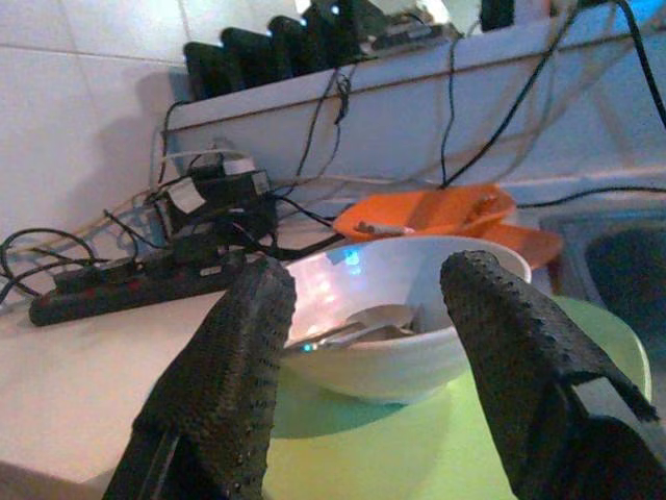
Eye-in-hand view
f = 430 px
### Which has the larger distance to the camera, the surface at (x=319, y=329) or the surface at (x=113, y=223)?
surface at (x=113, y=223)

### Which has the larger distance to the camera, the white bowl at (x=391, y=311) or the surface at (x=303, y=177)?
surface at (x=303, y=177)

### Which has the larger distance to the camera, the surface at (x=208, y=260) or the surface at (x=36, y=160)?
surface at (x=36, y=160)

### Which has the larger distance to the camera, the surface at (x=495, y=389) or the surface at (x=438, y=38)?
surface at (x=438, y=38)

